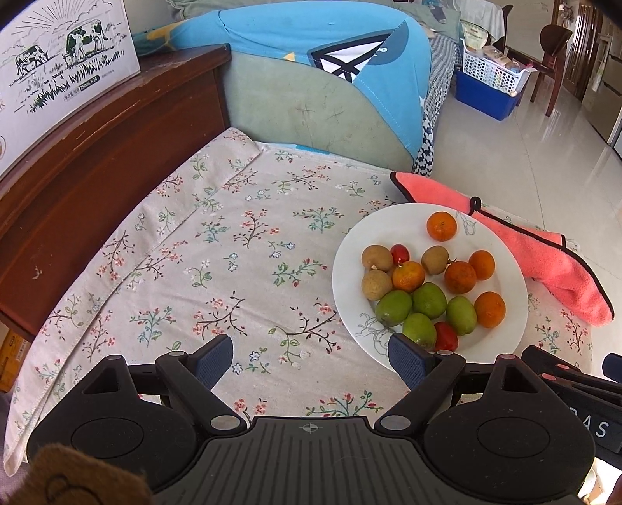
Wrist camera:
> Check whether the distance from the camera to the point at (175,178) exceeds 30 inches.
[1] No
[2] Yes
1
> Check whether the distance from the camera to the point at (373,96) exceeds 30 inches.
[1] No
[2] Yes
1
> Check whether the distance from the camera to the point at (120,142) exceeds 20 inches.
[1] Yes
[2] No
2
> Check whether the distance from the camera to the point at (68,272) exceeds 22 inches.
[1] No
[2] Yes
1
